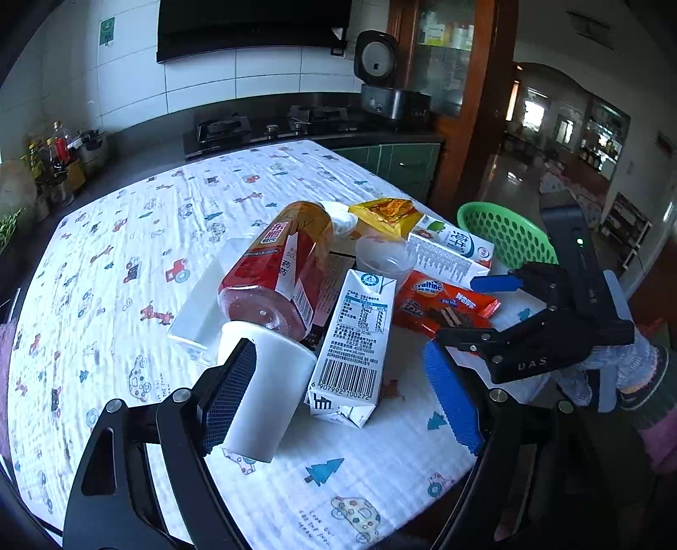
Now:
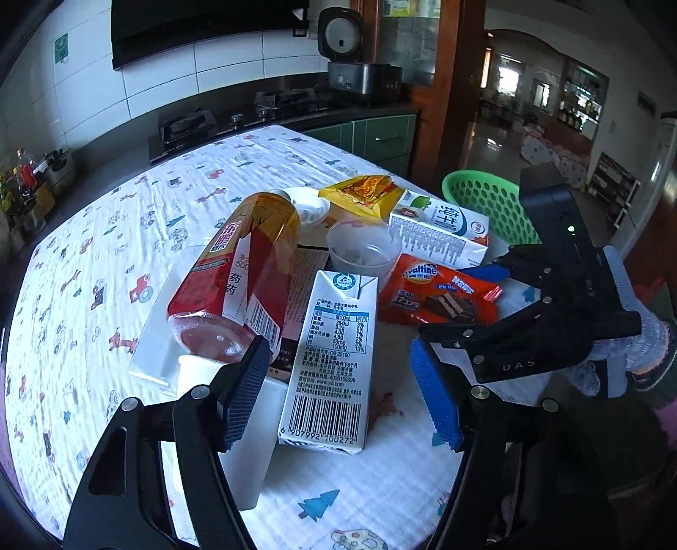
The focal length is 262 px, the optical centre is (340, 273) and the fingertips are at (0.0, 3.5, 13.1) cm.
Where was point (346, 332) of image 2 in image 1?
[369, 317]
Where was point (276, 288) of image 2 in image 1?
[313, 280]
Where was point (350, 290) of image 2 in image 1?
[374, 286]
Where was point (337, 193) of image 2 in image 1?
[364, 210]
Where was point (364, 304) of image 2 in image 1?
[384, 298]
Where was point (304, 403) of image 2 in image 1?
[333, 364]
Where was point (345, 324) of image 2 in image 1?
[368, 311]
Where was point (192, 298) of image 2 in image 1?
[248, 275]
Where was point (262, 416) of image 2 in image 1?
[291, 377]
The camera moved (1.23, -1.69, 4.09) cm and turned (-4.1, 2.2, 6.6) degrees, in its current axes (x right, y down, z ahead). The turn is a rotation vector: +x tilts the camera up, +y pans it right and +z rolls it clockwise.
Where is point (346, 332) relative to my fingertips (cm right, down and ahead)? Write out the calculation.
In image 1: (369, 317)
Lens distortion: small
Corrected for the turn = (369, 317) rotated by (4.1, -2.2, -6.6) degrees = (362, 295)
Shift in y = 295 - 332 = -37 px
Pixels from centre = 295 - 273 = 22 px
Depth = (focal length · move down - pixels from centre · move ahead) / shift = (262 · (-1.69) - 22 · 4.09) / (-37) = (-442.78 - 89.98) / (-37) = -532.76 / (-37) = 14.4 cm
Right of the camera = (x - centre x) · depth / focal length = (346 - 340) · 14.4 / 262 = 0.3 cm
Down from the camera = (y - centre y) · depth / focal length = (332 - 273) · 14.4 / 262 = 3.2 cm
From the fingertips = (right, down, depth) - fingertips = (0.3, 3.2, 14.4) - (0.0, 3.5, 13.1) = (0.3, -0.3, 1.3) cm
Would the fingertips close on that exact spot? maybe
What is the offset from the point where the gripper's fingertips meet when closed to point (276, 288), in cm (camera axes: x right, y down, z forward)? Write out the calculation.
In image 1: (313, 280)
Lens distortion: small
Corrected for the turn = (313, 280) rotated by (4.1, -2.2, -6.6) degrees = (303, 265)
Shift in x = 303 - 276 = 27 px
Pixels from centre = 303 - 340 = -37 px
Depth = (focal length · move right - pixels from centre · move ahead) / shift = (262 · 1.23 - (-37) · 4.09) / 27 = (322.26 - (-151.33)) / 27 = 473.59 / 27 = 17.5 cm
Right of the camera ≈ -4.4 cm
Down from the camera ≈ 1.1 cm
From the fingertips = (right, down, depth) - fingertips = (-4.4, 1.1, 17.5) - (0.0, 3.5, 13.1) = (-4.4, -2.4, 4.4) cm
Would the fingertips close on that exact spot? no
